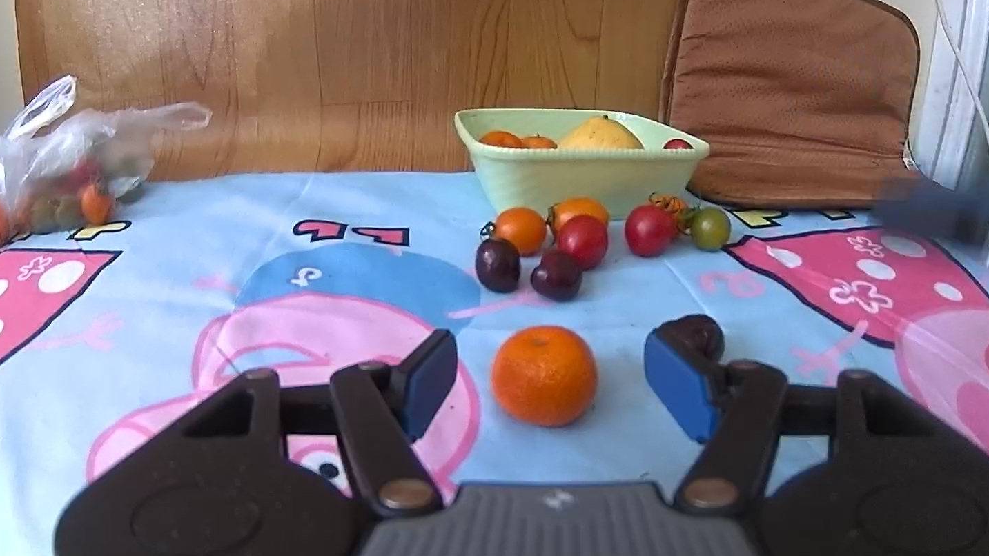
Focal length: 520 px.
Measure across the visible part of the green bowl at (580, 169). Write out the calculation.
True size ≈ 15.3 cm
Edge pixels: (473, 167), (696, 167)
Size in pixels = 696 − 473 = 223 px
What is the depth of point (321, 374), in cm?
18.6
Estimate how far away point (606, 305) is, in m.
0.251
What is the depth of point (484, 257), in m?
0.252
